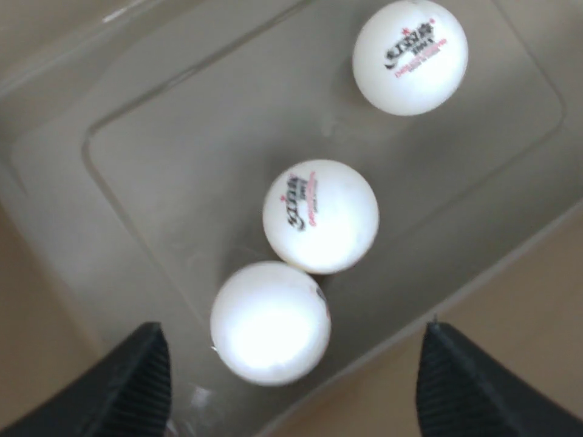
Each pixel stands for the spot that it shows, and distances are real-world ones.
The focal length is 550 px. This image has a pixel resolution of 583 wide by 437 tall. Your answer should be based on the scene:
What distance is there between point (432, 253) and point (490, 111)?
0.212 ft

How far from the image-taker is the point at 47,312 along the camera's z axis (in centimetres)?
18.3

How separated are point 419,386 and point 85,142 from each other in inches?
5.98

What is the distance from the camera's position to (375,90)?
19.1 centimetres

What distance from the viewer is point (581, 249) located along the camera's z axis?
202 millimetres

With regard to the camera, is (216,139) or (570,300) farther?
(216,139)

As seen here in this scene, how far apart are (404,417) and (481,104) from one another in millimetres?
131

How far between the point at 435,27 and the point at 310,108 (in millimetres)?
55

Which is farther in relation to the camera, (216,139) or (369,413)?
(216,139)

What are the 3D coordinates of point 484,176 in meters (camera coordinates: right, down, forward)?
(0.079, -0.017, 0.226)

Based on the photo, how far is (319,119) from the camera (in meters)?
0.22

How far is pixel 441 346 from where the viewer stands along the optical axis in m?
0.10

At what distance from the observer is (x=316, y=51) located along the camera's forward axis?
0.22m

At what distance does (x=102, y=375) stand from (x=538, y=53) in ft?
0.72

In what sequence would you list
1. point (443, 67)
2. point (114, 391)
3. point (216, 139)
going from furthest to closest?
point (216, 139) > point (443, 67) > point (114, 391)

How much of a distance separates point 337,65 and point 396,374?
122 millimetres

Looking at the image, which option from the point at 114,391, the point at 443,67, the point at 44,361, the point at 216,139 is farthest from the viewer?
the point at 216,139

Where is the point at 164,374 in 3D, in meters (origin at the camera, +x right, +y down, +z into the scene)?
(-0.026, 0.032, 0.112)

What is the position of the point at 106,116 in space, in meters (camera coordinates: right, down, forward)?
(-0.070, -0.039, 0.209)

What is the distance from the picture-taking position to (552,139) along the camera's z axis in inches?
9.12

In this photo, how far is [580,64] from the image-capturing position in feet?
0.78

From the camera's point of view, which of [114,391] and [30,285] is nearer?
[114,391]

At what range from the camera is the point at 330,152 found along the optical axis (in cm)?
21.8
